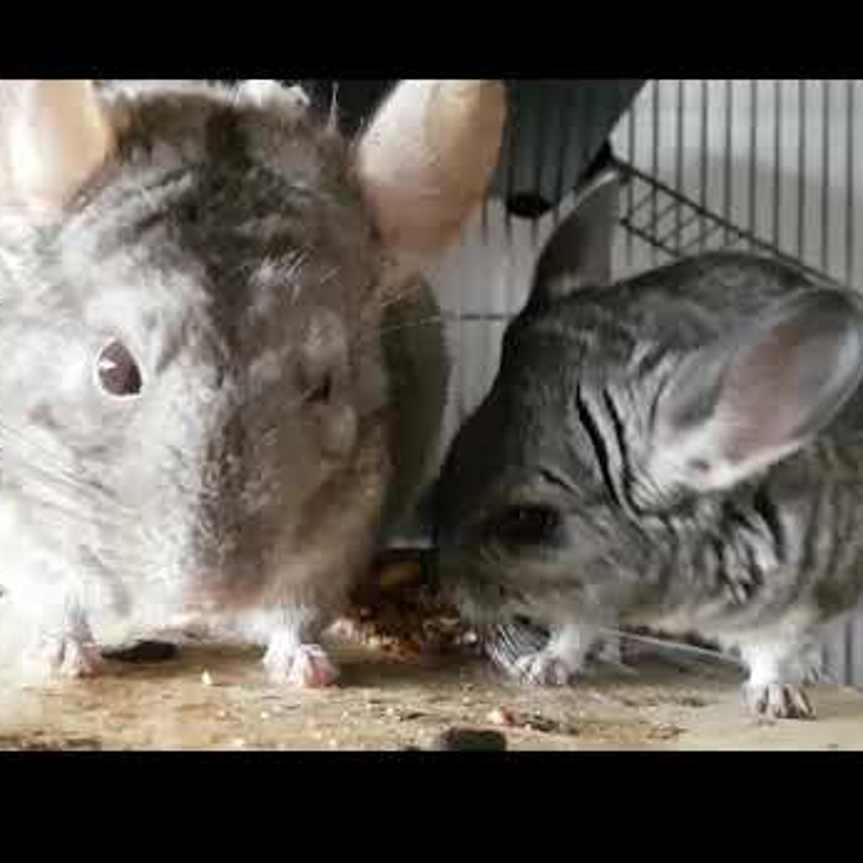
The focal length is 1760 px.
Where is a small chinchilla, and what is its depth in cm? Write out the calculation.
Position in the image: (190, 349)
Endpoints: (50, 677), (294, 90)
Size in the image = sqrt((294 - 50)^2 + (677 - 90)^2) = 636 px
Real size: about 14.5 cm
Distance from the camera = focal length * real size / size in the image = 1760 * 14.5 / 636 = 40.1 cm
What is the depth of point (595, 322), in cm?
47.5
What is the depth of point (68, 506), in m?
0.390
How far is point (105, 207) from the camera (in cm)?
40.1
